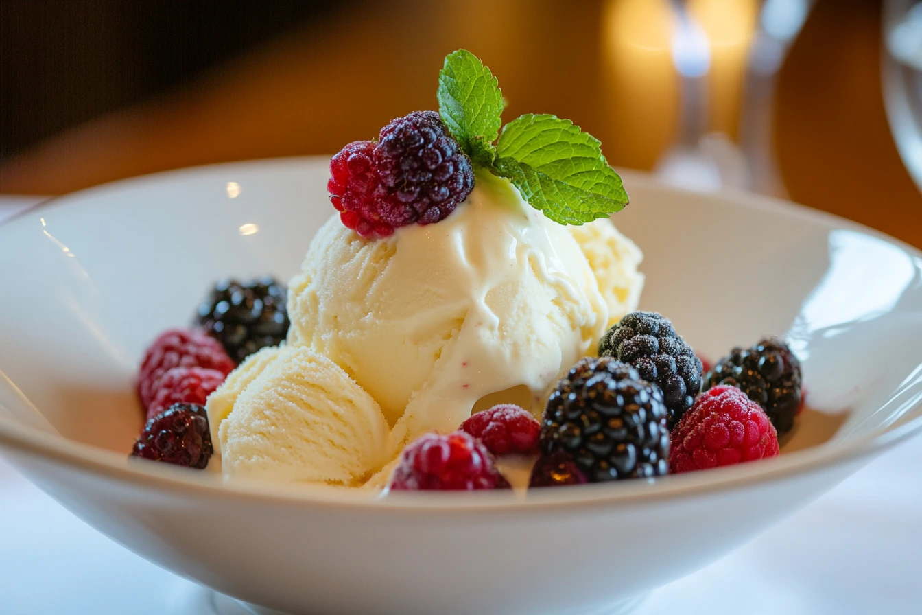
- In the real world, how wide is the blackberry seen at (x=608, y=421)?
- The blackberry seen at (x=608, y=421) is roughly 0.8 inches across.
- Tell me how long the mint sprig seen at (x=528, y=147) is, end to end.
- The longest side of the mint sprig seen at (x=528, y=147) is approximately 1.9 inches.
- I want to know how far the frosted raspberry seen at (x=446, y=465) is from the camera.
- The frosted raspberry seen at (x=446, y=465) is at a depth of 9.4 inches.
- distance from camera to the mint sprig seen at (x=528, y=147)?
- The mint sprig seen at (x=528, y=147) sits 11.8 inches from the camera.
